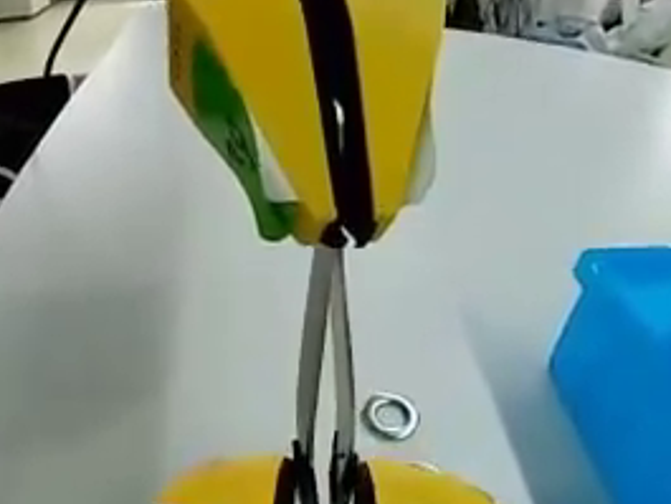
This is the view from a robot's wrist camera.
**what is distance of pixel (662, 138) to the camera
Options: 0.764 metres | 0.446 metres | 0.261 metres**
0.446 metres

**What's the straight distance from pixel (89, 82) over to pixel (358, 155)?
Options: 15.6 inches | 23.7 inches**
15.6 inches

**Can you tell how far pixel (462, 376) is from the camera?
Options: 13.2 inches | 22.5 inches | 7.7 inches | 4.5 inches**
7.7 inches

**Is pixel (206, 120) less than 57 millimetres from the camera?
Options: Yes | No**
No

